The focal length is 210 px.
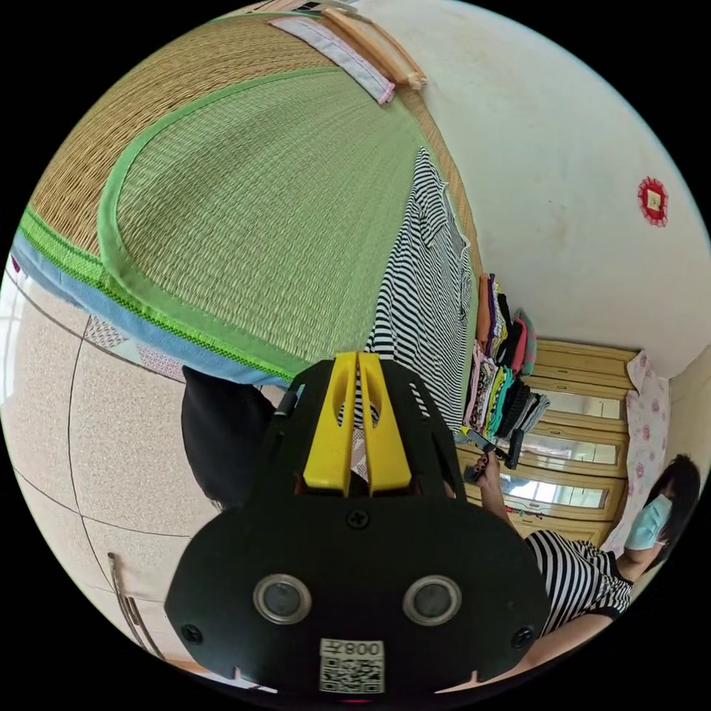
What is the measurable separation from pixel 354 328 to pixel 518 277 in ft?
5.271

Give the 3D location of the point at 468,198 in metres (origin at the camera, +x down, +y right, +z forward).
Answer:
(-0.885, 0.605, 0.831)

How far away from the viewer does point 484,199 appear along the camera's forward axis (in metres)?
0.792

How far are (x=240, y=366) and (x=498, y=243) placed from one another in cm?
150.6

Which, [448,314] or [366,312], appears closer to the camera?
[366,312]

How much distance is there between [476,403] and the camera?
1.056 metres

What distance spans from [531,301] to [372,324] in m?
1.806

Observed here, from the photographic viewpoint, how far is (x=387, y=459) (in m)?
0.069

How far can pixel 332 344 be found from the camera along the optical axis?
238 mm

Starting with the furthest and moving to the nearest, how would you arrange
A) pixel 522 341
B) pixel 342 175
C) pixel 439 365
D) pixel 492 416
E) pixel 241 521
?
pixel 522 341 > pixel 492 416 > pixel 439 365 > pixel 342 175 > pixel 241 521

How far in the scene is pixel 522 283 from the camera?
1214 millimetres

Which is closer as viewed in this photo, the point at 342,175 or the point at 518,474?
the point at 342,175

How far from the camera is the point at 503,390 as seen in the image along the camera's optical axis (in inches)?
40.11

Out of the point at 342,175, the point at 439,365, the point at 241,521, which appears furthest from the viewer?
the point at 439,365

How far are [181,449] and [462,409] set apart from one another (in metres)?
1.269

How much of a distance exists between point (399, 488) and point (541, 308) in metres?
2.072

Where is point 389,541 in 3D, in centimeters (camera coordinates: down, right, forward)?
(4.7, 0.8, 4.1)

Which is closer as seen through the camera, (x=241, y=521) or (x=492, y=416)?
(x=241, y=521)

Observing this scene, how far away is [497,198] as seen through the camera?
74.4cm

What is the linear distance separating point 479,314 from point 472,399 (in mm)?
509

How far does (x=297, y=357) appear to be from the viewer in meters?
0.202

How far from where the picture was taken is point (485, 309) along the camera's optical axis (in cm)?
109.6

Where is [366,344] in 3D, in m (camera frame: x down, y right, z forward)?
(-0.022, 0.012, 0.292)
